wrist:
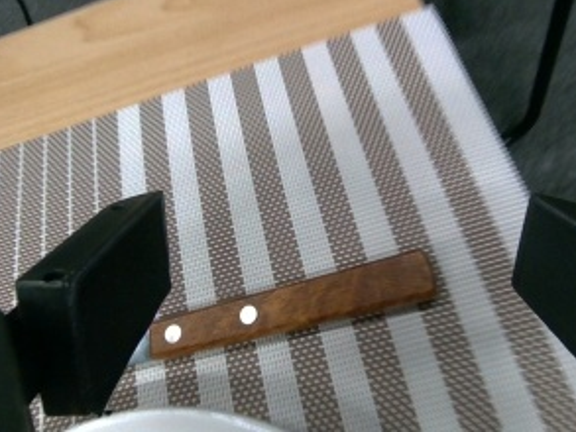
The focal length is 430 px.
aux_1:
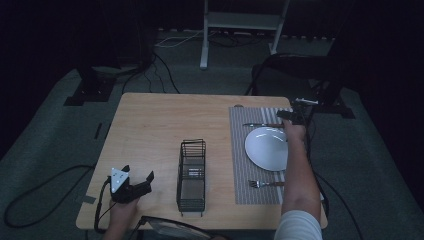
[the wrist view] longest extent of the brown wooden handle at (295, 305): 0.098 metres
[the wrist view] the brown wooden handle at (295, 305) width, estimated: 0.015 metres
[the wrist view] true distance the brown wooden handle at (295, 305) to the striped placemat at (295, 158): 0.060 metres
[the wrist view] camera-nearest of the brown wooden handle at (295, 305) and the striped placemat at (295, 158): The brown wooden handle
